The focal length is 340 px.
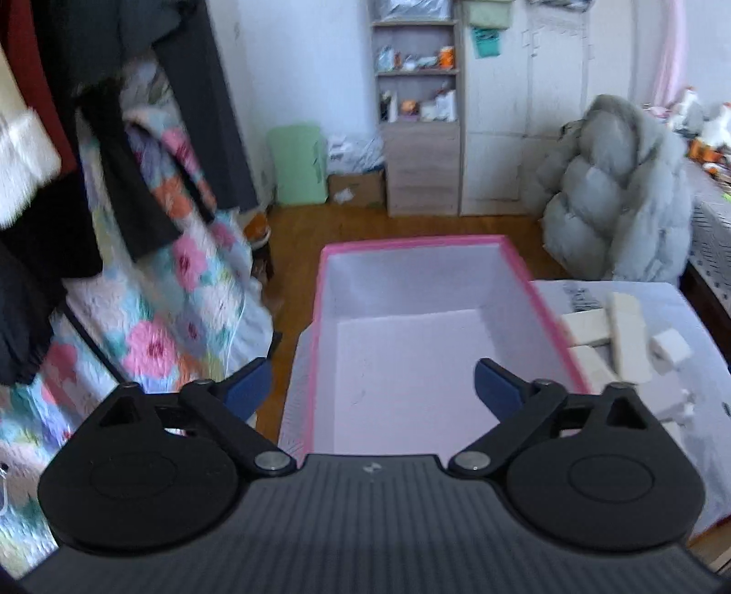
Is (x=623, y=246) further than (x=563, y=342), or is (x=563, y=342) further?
(x=623, y=246)

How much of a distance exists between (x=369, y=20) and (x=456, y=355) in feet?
6.072

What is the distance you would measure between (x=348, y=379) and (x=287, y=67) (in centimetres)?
221.8

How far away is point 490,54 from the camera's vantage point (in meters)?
1.470

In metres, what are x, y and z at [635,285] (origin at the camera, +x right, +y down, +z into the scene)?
(0.438, 0.004, 0.441)

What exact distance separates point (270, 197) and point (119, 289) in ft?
6.506

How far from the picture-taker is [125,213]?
64.6cm

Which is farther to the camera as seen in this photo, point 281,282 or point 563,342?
point 281,282

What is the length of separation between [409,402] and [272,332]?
3.070ft

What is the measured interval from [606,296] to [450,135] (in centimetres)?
164.7

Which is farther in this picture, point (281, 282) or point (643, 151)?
point (281, 282)

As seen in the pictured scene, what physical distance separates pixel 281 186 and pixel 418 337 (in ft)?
7.394

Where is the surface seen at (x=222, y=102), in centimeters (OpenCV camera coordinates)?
(-36.7, -44.9, 70.9)

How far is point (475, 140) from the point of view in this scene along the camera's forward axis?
1810mm

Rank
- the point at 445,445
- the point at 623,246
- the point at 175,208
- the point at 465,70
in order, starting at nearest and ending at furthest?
the point at 445,445 < the point at 623,246 < the point at 175,208 < the point at 465,70

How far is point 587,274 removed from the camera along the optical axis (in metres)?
0.943

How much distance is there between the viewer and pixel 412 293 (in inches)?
16.14

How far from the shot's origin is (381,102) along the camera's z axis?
1807 mm

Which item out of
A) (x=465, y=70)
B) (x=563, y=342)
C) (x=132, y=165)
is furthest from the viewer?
(x=465, y=70)

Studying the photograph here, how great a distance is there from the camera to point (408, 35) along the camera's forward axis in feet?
5.500

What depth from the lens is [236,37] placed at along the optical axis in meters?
1.642

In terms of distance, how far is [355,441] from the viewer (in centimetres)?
29.7

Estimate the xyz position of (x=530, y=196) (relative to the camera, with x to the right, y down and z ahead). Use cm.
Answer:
(71.6, -38.6, 137.7)
